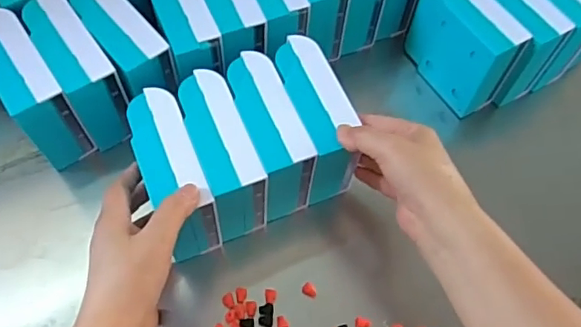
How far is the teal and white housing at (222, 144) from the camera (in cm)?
46.8
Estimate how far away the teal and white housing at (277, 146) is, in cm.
47.9
